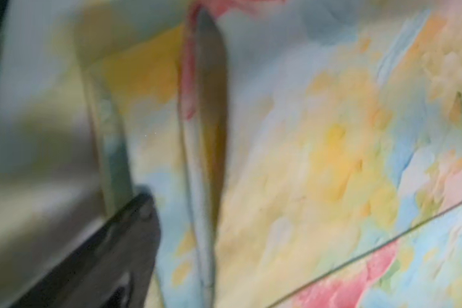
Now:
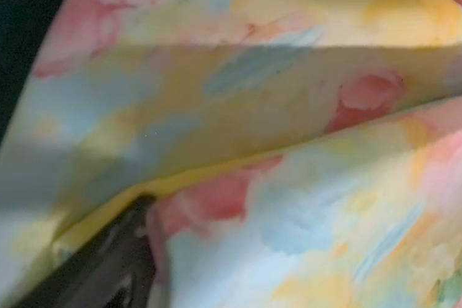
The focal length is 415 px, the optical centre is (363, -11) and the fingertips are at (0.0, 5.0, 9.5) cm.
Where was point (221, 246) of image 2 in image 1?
[268, 24]
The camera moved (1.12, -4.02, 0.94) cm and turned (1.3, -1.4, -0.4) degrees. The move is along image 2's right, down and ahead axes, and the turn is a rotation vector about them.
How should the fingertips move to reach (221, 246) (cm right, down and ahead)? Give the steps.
Same point in image 1: (268, 24)
Lens distortion: small
Without the rotation = (268, 24) rotated by (-1.3, 1.4, 0.4) degrees = (278, 33)
Disparity in y = 33 - 246 = -213 px
Pixels from centre = 33 - (-11) = 44 px
Depth = (focal length * move down - pixels from centre * move ahead) / disparity = (415 * (-4.02) - 44 * 0.94) / (-213) = (-1668.3 - 41.36) / (-213) = -1709.66 / (-213) = 8.0 cm
Right of the camera ≈ -2.8 cm
Down from the camera ≈ 4.7 cm
From the fingertips = (right, down, depth) - fingertips = (-2.8, 4.7, 8.0) - (0.0, 5.0, 9.5) = (-2.8, -0.3, -1.5) cm
Between the fingers? maybe
